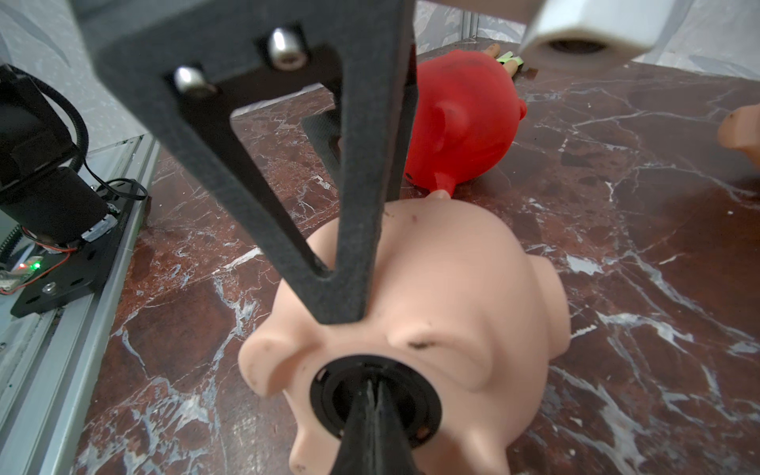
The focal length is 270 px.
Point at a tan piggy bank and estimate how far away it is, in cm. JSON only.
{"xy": [468, 315], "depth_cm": 7.0}
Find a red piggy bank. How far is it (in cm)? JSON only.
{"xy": [471, 109], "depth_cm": 20.0}
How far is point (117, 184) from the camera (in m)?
0.369
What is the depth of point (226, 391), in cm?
16.7
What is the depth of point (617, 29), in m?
0.072
